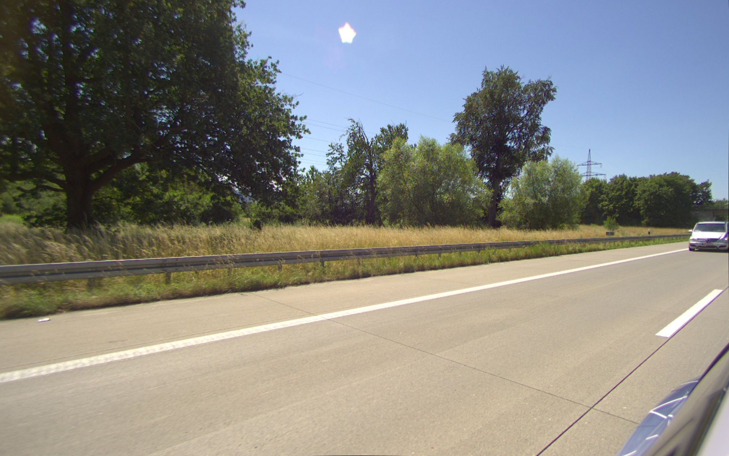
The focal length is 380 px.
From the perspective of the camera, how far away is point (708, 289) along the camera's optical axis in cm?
864

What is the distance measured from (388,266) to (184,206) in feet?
118

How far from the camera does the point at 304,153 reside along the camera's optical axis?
61.3 ft

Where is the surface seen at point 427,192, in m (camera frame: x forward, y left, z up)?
(32.84, -5.94, 2.59)

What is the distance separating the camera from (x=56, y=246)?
7058 millimetres

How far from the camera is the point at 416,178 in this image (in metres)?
32.4

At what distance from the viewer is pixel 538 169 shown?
39681mm

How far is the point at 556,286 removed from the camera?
8.98 metres

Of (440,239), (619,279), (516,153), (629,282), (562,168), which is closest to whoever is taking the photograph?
(629,282)

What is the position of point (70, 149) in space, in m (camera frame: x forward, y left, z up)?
(17.32, 13.32, 3.28)

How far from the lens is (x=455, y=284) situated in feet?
30.2

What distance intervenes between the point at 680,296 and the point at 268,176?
15.6m

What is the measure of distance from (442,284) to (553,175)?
3408 centimetres

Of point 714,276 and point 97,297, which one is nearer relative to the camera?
point 97,297

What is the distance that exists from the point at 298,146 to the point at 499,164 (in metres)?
40.1

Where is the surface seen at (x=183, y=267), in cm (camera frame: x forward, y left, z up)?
(810, 379, -90)

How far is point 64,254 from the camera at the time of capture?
7339mm

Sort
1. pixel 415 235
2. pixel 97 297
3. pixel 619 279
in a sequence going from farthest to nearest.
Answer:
1. pixel 415 235
2. pixel 619 279
3. pixel 97 297

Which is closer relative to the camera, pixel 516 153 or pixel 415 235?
pixel 415 235

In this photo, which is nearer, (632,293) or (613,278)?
(632,293)

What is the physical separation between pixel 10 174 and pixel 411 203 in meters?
26.7

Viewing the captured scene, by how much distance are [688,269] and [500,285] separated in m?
8.40

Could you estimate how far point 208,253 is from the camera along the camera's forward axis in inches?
364
